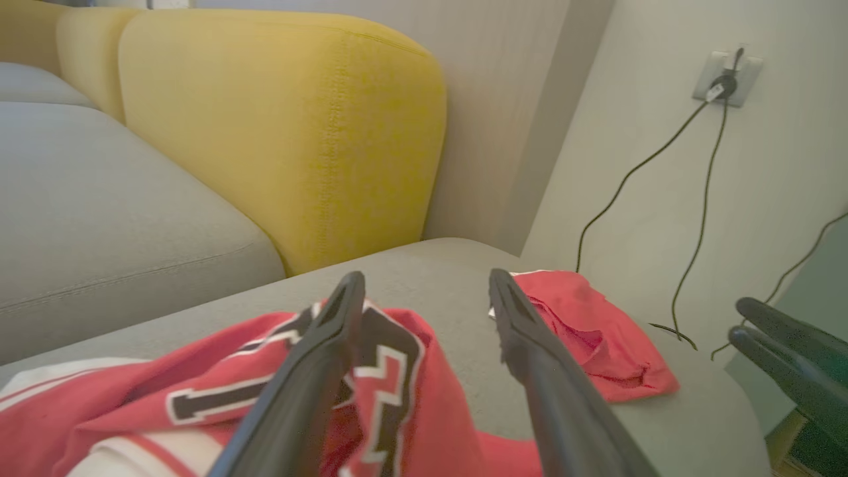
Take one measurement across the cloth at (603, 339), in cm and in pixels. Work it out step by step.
Actual size ≈ 15.9 cm
Opposite edges: (551, 271), (648, 396)
Size in pixels = √((648 − 551)² + (396 − 271)²) = 158 px
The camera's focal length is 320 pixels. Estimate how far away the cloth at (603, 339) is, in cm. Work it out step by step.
Distance = focal length × actual size ÷ size in pixels = 320 × 15.9 ÷ 158 = 32.2 cm
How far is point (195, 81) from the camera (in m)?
0.659
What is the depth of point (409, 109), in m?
0.547
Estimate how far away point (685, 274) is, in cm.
67.9
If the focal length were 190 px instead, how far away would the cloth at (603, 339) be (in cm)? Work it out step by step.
Distance = focal length × actual size ÷ size in pixels = 190 × 15.9 ÷ 158 = 19.1 cm
